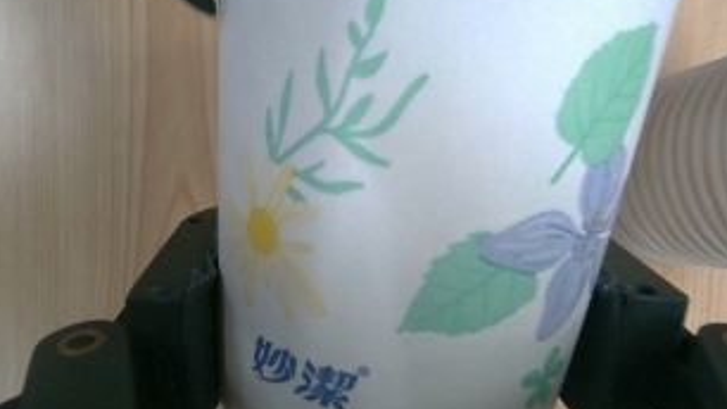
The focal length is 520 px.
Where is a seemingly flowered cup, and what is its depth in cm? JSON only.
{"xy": [443, 51], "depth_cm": 5.3}
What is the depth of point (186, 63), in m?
0.175
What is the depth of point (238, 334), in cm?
7.6
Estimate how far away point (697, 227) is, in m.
0.156
